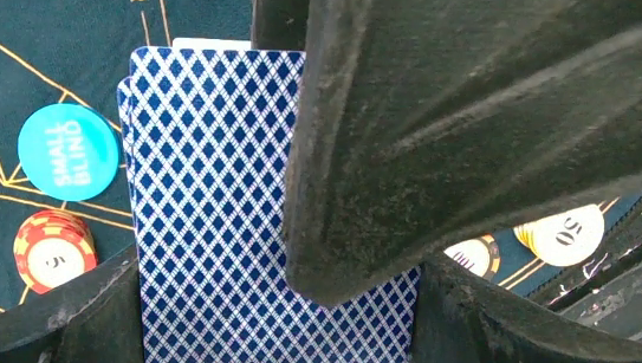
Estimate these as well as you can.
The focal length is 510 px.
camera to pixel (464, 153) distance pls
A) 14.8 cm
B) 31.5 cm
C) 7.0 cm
C)
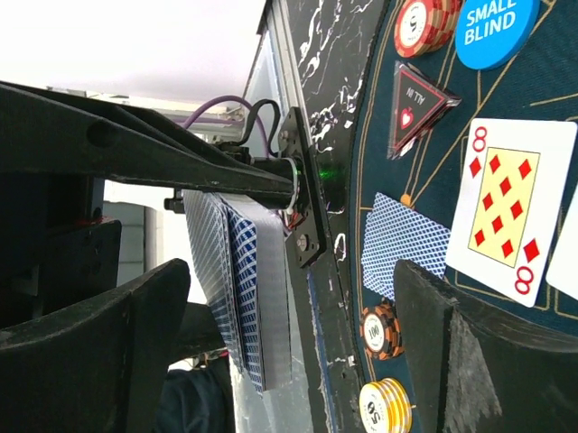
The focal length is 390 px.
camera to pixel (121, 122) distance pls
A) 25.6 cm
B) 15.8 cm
B)
